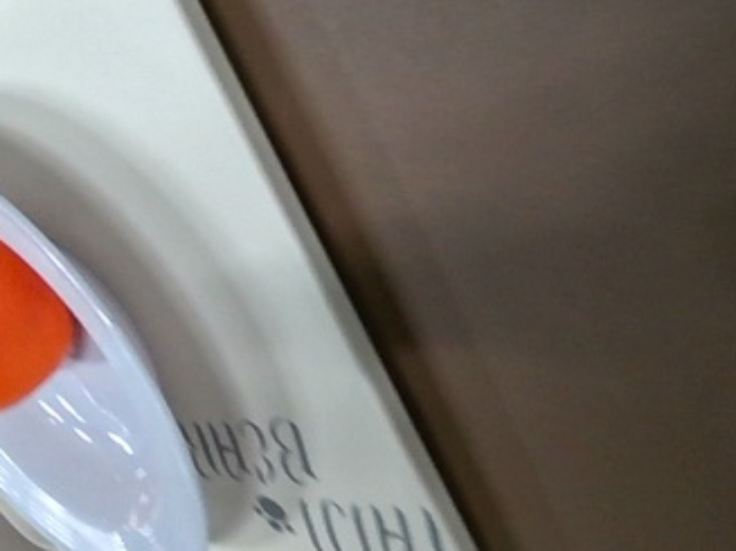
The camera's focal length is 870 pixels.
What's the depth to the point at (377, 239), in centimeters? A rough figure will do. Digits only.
24
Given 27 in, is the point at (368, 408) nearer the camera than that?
Yep
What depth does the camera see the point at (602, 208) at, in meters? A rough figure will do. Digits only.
0.19
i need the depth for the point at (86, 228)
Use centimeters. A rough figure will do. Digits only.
33
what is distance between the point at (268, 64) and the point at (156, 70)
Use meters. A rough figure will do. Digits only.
0.04
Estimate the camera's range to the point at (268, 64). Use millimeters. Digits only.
233
